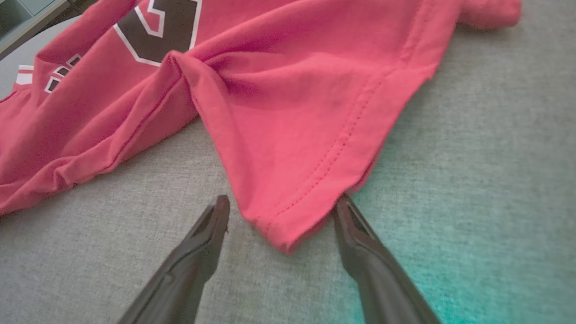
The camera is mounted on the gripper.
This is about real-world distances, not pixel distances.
From point (259, 20), how far is point (263, 249)? Answer in a sentence.
=> Point (259, 20) and point (263, 249) are 4.4 inches apart.
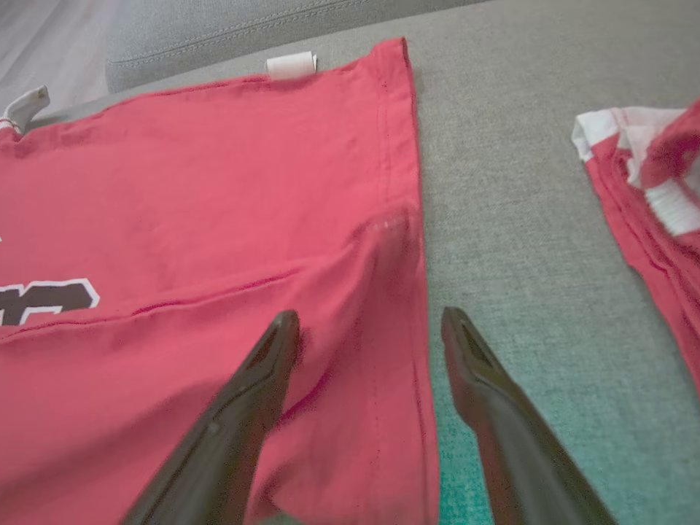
From point (477, 218), how far is point (53, 296)? Answer in a sentence.
=> Point (477, 218) and point (53, 296) are 7.2 inches apart.
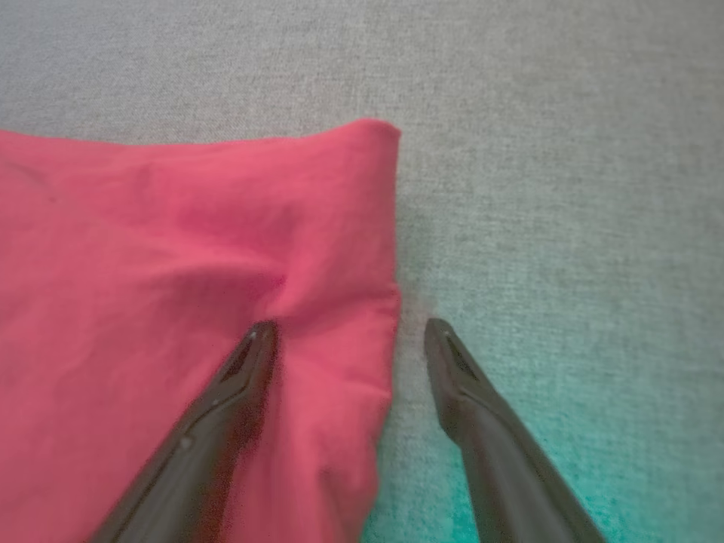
From point (462, 345), how far is point (190, 488)? Answer in a sentence.
=> Point (462, 345) and point (190, 488) are 2.6 inches apart.
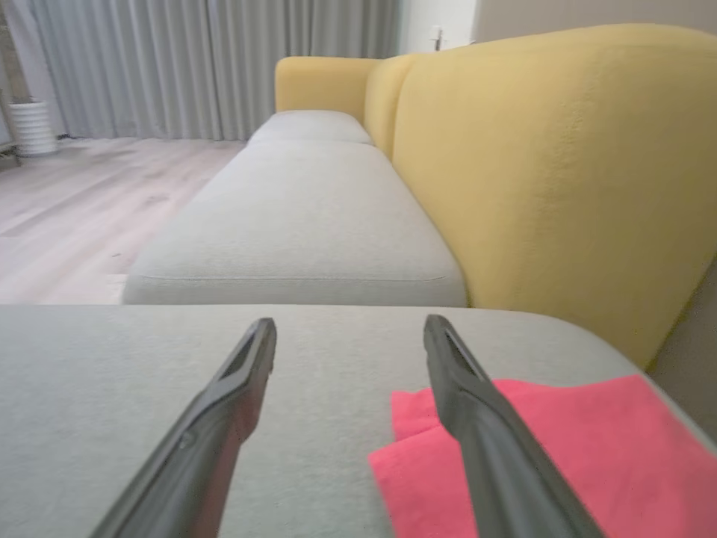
From point (115, 132), how far is point (460, 172)? Answer in a sentence.
=> Point (115, 132) and point (460, 172) are 148.7 inches apart.
